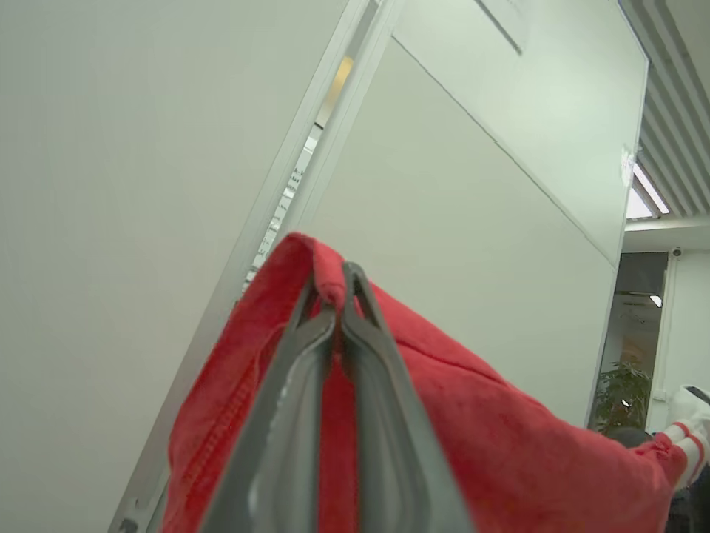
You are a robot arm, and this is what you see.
depth difference (the point at (576,120) farther than the point at (429,246)) (inches): 10.6
the point at (369,100) → the point at (464,115) length (inches): 8.7
distance camera to the point at (464,115) (inches): 27.0
straight-line distance the point at (576,120) to the point at (146,84) (inches): 37.6
deeper of the point at (369,100) and the point at (256,167): point at (369,100)
d(the point at (256,167), the point at (217,252)) (inches): 4.9
